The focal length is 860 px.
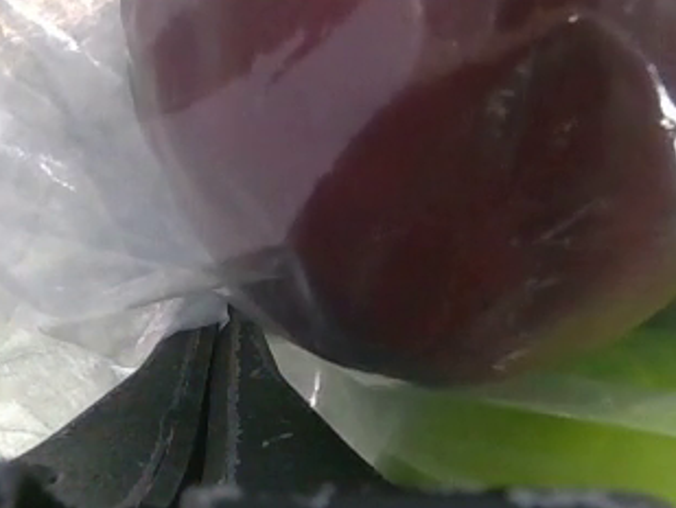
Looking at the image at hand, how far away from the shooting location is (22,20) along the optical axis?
0.13m

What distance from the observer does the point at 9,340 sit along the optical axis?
0.503 ft

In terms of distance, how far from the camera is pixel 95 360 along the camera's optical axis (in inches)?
6.14

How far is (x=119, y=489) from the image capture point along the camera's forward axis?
7.0 cm

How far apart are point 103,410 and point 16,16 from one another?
69mm

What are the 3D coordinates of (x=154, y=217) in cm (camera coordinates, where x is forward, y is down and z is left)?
(14.3, -0.6, 3.1)

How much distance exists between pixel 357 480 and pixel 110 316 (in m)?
0.08

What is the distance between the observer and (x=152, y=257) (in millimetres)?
147

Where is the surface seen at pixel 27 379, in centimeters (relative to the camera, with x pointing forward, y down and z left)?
(15.7, 2.4, 5.8)

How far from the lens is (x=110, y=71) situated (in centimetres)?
13.3

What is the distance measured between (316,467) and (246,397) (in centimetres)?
2.0

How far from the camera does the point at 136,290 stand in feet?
0.49

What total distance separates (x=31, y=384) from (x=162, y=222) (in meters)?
0.04

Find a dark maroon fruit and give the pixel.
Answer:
(502,82)

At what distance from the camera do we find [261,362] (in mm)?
113
